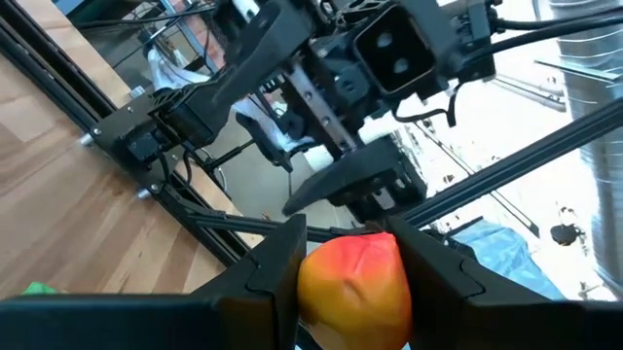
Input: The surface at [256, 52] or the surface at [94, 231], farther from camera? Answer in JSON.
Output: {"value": "surface at [94, 231]"}
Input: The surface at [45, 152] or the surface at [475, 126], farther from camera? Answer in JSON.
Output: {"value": "surface at [475, 126]"}
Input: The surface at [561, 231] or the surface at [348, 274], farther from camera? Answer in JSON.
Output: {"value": "surface at [561, 231]"}
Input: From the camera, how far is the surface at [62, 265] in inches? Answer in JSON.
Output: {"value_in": 13}
